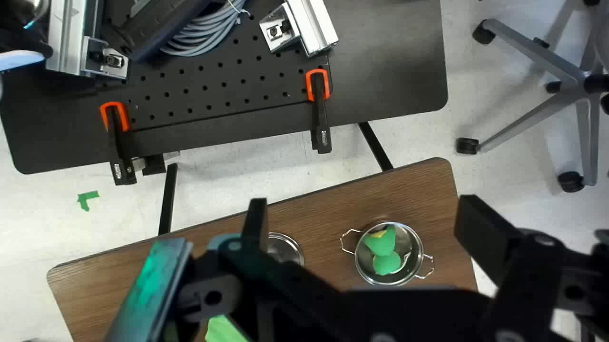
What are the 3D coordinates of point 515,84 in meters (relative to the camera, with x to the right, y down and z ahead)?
(0.700, -0.292, 1.161)

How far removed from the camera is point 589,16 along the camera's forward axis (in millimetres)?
1126

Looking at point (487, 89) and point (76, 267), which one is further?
point (487, 89)

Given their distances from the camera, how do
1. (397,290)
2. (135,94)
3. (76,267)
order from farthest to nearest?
(76,267), (135,94), (397,290)

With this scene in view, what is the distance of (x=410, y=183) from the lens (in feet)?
1.63

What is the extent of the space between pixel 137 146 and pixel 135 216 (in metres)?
0.83

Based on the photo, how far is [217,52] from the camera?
448mm

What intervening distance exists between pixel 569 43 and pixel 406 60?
1.02 meters

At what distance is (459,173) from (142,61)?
1080 millimetres

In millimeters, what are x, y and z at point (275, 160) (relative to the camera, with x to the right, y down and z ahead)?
(-99, -40, 1158)

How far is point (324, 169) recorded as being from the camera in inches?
46.29

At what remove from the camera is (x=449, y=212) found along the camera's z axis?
501 millimetres

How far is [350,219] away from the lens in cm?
50.4

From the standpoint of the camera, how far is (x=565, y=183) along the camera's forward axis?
117.5 cm

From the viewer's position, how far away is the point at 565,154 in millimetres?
1202

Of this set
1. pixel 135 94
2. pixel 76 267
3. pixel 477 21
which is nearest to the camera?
pixel 135 94

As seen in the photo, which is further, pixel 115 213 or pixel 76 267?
pixel 115 213

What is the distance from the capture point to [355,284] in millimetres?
516

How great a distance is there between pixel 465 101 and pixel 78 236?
1402 millimetres

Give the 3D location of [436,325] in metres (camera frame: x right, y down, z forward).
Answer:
(0.032, 0.037, 0.084)

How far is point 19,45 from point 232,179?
0.82m

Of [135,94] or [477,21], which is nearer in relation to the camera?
[135,94]

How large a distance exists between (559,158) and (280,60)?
118.1 centimetres
